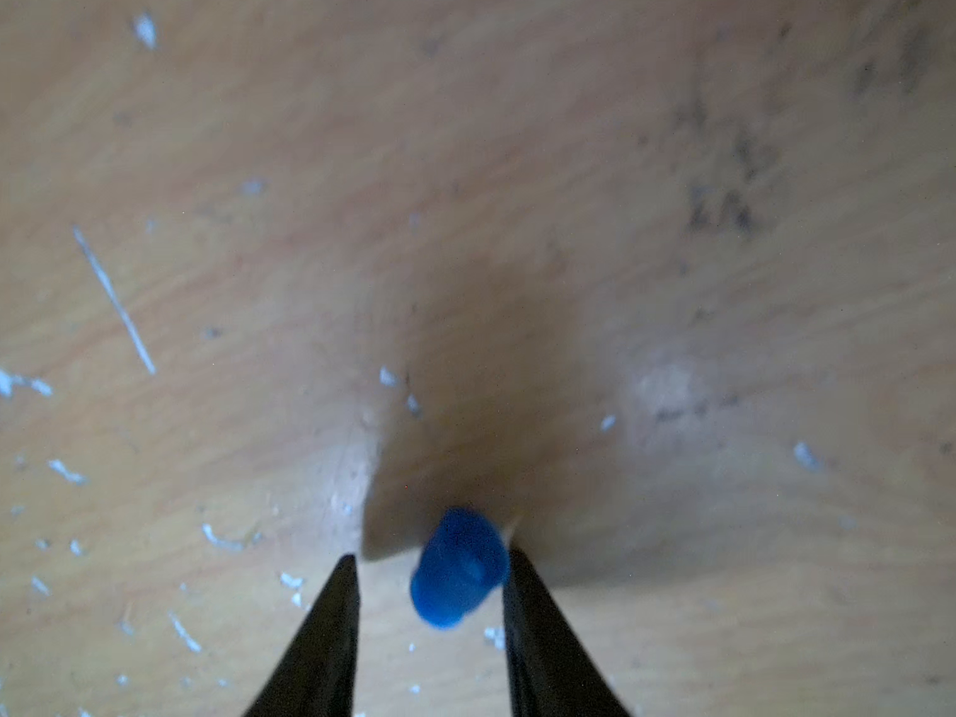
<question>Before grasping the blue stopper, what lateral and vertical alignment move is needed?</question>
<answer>0.006 m to the right and 0.019 m up.</answer>
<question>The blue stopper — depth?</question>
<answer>0.076 m.</answer>
